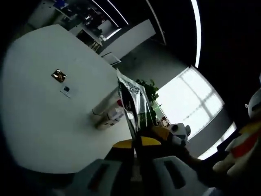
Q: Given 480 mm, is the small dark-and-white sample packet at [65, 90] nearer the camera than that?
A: Yep.
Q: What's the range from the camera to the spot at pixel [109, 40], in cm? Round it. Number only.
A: 256
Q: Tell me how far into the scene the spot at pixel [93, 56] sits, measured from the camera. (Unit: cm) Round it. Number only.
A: 80
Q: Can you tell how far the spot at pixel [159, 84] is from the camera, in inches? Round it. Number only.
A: 107
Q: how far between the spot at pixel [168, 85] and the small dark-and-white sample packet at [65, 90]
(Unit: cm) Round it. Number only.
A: 278
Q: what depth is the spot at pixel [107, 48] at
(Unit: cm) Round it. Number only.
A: 246
